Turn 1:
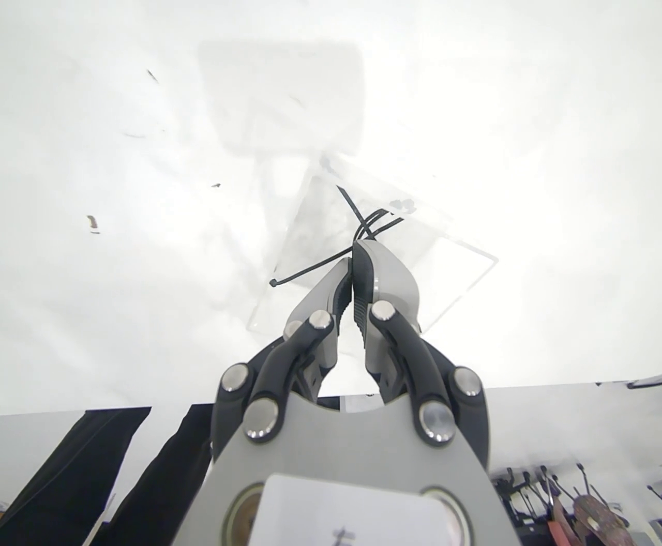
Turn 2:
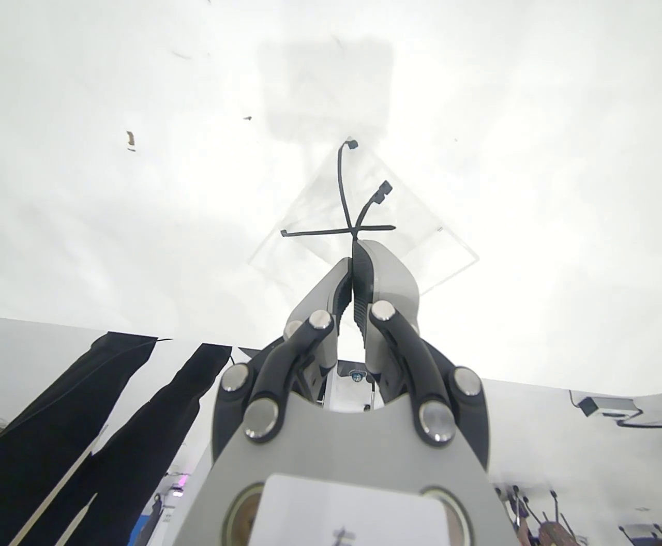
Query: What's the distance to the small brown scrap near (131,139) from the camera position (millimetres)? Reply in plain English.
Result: 140 millimetres from the camera.
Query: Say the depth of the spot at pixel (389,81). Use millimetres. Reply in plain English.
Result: It's 116 millimetres away.
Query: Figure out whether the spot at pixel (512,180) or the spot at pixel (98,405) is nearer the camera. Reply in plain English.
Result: Looks like the spot at pixel (512,180).
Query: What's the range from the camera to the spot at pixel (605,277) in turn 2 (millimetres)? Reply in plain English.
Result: I'd say 174 millimetres.
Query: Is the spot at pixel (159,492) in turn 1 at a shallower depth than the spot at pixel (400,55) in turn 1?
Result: No
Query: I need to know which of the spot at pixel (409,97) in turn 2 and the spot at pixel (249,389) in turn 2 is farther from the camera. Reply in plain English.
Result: Probably the spot at pixel (409,97) in turn 2.
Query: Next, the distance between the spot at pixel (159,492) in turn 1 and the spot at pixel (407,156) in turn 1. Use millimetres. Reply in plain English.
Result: ~992 millimetres
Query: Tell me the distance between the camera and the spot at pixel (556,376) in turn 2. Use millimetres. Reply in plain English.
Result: Roughly 250 millimetres from the viewpoint.
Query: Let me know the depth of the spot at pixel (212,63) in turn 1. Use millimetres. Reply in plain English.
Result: Roughly 95 millimetres.
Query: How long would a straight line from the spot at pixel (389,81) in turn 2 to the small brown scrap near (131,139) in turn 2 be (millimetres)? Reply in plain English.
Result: It comes to 155 millimetres.
